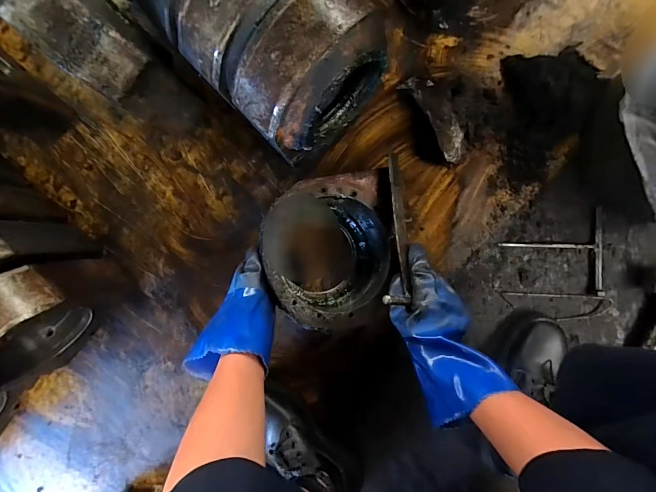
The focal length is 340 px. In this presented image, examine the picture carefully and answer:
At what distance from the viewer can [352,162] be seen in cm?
59.8

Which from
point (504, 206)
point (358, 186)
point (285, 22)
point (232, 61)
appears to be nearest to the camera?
point (285, 22)

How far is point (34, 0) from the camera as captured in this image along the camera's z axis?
39.5cm

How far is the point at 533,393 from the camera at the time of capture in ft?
1.66

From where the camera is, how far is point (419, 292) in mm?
433

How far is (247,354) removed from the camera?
0.40 metres

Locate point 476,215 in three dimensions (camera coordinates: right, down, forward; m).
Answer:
(0.257, -0.053, 0.584)

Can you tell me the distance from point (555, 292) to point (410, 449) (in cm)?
38.1

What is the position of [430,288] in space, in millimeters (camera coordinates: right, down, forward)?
(131, 55, 430)

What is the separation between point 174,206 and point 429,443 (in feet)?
2.11

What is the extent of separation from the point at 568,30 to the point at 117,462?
3.688 feet

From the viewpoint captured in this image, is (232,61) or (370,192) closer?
(232,61)

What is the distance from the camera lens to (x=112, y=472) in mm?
651

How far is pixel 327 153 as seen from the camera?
60.2 centimetres

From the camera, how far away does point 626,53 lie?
0.55 meters

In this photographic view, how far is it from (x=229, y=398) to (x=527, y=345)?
0.48 meters

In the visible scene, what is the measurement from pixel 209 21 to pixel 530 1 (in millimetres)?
528

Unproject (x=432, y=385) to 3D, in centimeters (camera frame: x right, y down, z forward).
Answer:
(12.5, 16.6, 40.1)

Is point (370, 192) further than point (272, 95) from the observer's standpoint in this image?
Yes

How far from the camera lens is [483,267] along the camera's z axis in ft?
1.94

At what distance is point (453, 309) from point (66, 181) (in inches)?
28.63

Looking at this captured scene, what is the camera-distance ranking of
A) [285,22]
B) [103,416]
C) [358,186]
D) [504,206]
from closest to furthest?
1. [285,22]
2. [358,186]
3. [504,206]
4. [103,416]

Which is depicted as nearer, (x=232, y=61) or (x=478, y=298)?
(x=232, y=61)
